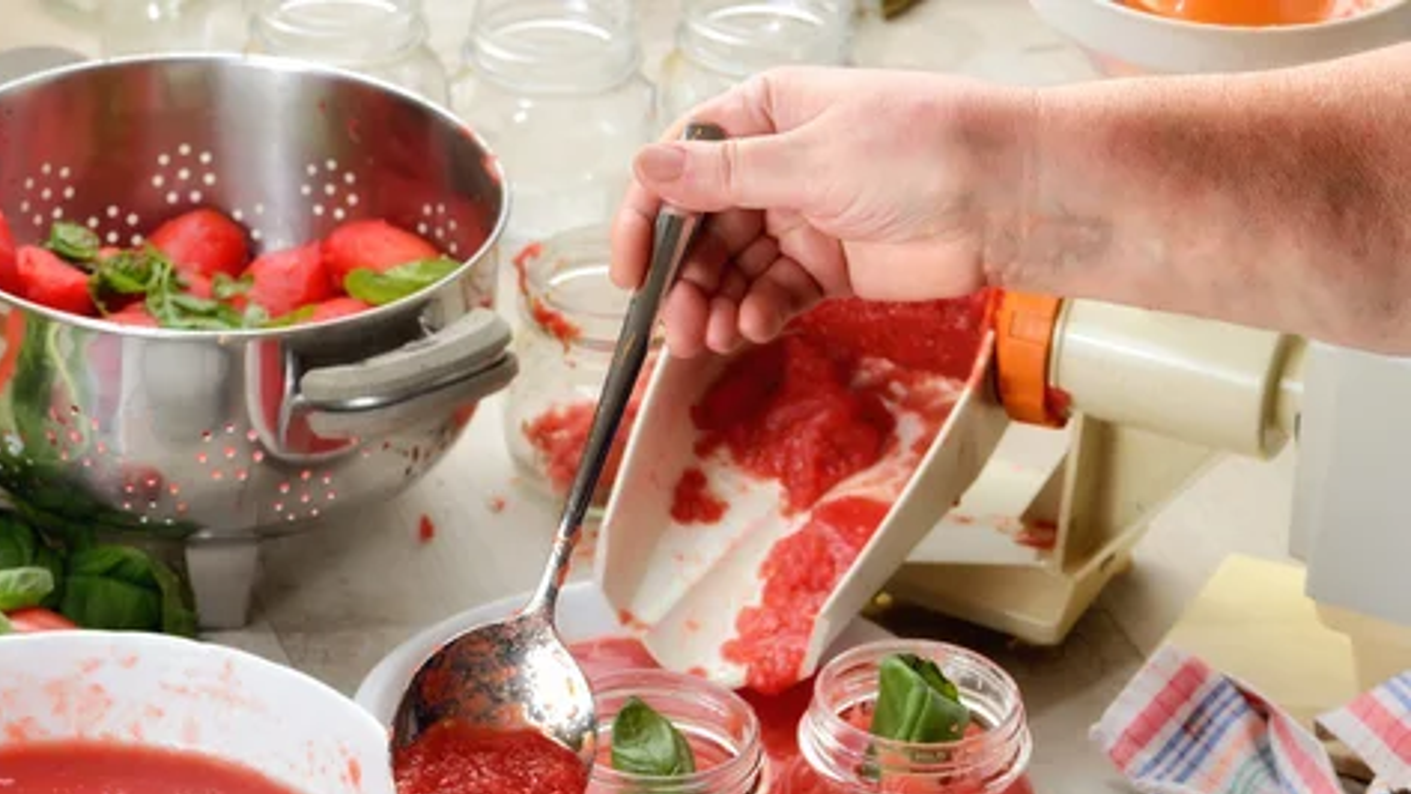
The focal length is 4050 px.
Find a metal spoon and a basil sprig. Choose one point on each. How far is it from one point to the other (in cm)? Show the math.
Metal spoon: at (529, 637), depth: about 155.5 cm
Basil sprig: at (651, 762), depth: about 150.8 cm
Difference in the image plane: about 6.5 cm
Depth difference = 155.5 - 150.8 = 4.7 cm
Straight-line distance = sqrt(difference in the image plane^2 + depth difference^2) = sqrt(6.5^2 + 4.7^2) = 8.0 cm
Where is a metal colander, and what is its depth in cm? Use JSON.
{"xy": [210, 386], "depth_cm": 175.5}
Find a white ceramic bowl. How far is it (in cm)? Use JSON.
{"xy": [55, 705], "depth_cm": 168.9}
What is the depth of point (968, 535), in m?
1.885
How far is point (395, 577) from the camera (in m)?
1.939
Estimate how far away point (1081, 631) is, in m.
1.908
